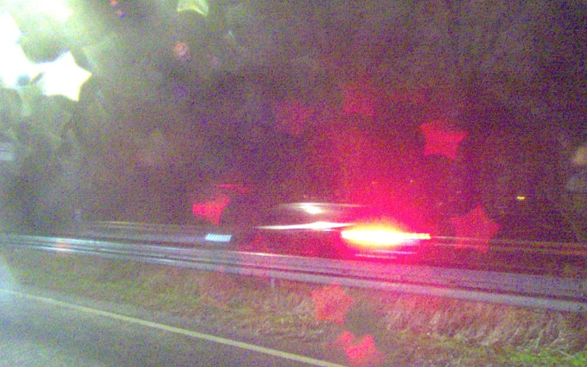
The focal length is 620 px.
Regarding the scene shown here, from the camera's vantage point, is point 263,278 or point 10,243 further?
point 10,243

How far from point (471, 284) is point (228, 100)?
1754 inches

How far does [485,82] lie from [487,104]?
8.83 metres

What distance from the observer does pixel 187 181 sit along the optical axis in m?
52.4

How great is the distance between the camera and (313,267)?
24.6ft

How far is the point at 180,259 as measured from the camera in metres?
8.98

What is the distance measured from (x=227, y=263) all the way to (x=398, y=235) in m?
3.08

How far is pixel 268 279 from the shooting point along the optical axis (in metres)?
8.18

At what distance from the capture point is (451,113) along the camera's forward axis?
136 ft

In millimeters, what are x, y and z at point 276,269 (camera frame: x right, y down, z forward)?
(-215, 1058, 7816)

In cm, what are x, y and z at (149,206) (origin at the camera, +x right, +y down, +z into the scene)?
(-814, 128, 3449)

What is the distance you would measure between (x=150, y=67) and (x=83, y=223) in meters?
10.5

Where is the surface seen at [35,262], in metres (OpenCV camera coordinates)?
(-5.20, 1.54, 12.14)

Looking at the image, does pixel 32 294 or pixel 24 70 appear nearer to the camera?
pixel 32 294

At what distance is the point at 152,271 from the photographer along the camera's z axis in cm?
1005

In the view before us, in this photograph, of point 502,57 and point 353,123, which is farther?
point 502,57

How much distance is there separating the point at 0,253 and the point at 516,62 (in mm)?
39306

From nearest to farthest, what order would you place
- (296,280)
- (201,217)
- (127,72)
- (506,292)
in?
(506,292) < (296,280) < (201,217) < (127,72)

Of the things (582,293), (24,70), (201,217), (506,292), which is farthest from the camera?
(24,70)

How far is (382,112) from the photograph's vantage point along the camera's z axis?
25174 mm

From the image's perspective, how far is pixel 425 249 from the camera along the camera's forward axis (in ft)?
32.6

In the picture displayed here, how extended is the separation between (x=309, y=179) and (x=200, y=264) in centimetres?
1707

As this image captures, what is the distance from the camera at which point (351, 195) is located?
26.2 meters
